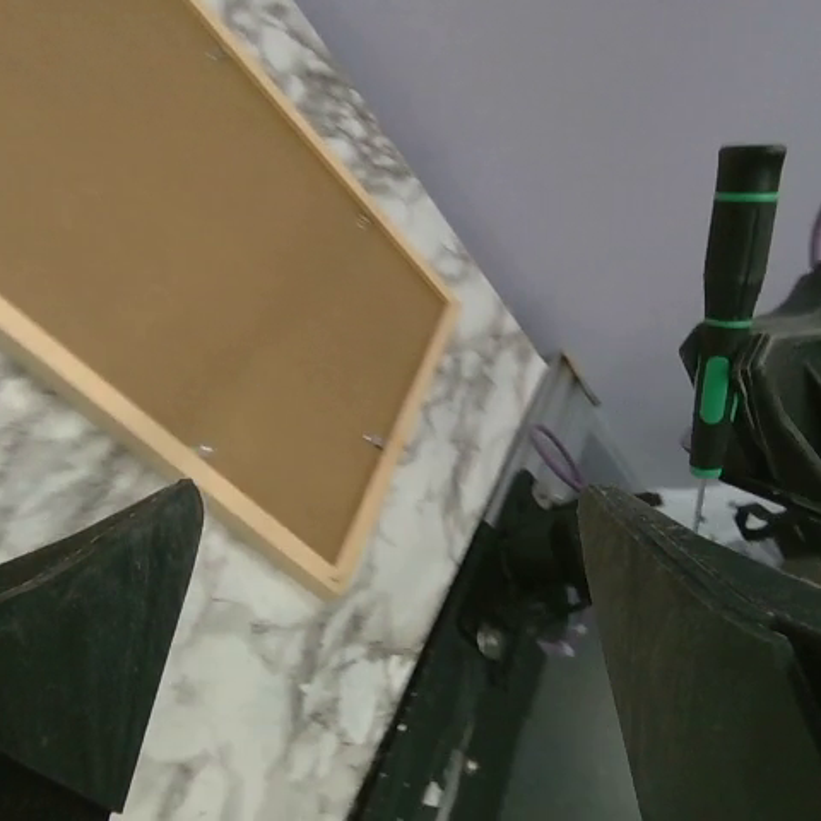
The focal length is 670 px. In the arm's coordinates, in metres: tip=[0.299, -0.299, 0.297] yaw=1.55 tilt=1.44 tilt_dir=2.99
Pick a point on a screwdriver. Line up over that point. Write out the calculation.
Screwdriver: at (750, 170)
Spot straight below the gripper: (13, 658)
Offset right in the image ~ 0.057 m
Offset up in the image ~ 0.089 m
Image right, in the arm's axes = (cos(yaw), sin(yaw)) = (cos(1.55), sin(1.55)) = (0.021, 1.000)
Image up, in the arm's axes = (-sin(yaw), cos(yaw)) = (-1.000, 0.021)
Move = offset right * image right + offset up * image up = 0.057 * (0.021, 1.000) + 0.089 * (-1.000, 0.021) = (-0.088, 0.059) m
New position = tip + move = (0.299, -0.299) + (-0.088, 0.059) = (0.211, -0.240) m
Distance to move = sqrt((-0.088)**2 + 0.059**2) = 0.106 m
Lined up before the move (within 0.02 m)? 0.106 >= 0.02, so no
